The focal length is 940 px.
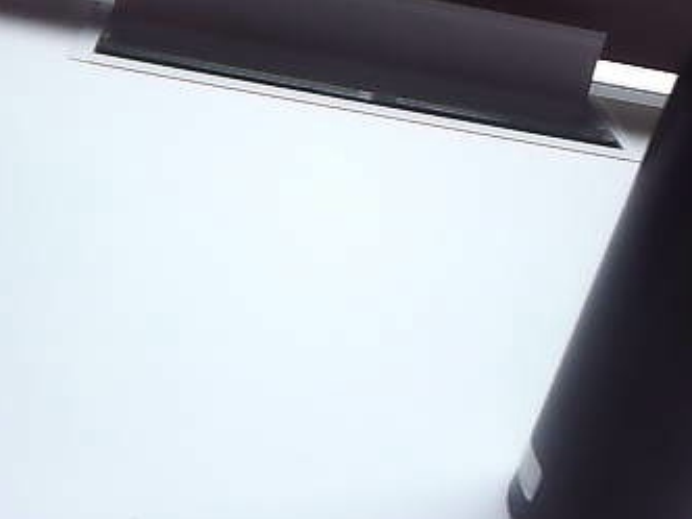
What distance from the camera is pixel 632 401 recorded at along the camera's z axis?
0.280 metres

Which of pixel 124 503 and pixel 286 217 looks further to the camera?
pixel 286 217

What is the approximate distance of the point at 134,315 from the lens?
1.256 ft

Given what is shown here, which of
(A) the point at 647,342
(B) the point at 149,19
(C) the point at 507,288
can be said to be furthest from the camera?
(B) the point at 149,19

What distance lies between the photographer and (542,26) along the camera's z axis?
703 mm

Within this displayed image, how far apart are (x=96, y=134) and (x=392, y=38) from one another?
271 millimetres

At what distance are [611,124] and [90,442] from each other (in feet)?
1.663

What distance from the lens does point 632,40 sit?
0.749 metres

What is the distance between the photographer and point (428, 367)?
39.7 cm

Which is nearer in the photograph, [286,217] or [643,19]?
[286,217]

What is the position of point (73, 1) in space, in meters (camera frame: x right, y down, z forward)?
(-0.196, -0.186, 0.675)

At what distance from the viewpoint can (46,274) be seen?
15.47 inches

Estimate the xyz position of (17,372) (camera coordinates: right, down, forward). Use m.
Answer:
(-0.118, 0.040, 0.340)

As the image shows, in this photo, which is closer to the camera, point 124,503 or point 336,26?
point 124,503

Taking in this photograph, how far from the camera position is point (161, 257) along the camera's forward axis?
0.423 meters

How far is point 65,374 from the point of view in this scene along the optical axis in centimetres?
34.4

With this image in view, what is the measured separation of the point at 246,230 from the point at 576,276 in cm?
17.3

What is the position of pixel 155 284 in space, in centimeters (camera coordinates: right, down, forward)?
(-8.2, 1.1, 40.4)

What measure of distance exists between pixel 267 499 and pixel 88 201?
0.197m

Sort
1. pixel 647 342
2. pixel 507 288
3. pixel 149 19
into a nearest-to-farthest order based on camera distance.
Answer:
pixel 647 342
pixel 507 288
pixel 149 19

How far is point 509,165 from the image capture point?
23.61 inches

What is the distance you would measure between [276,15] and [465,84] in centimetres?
15.0

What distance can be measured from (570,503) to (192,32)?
1.562ft
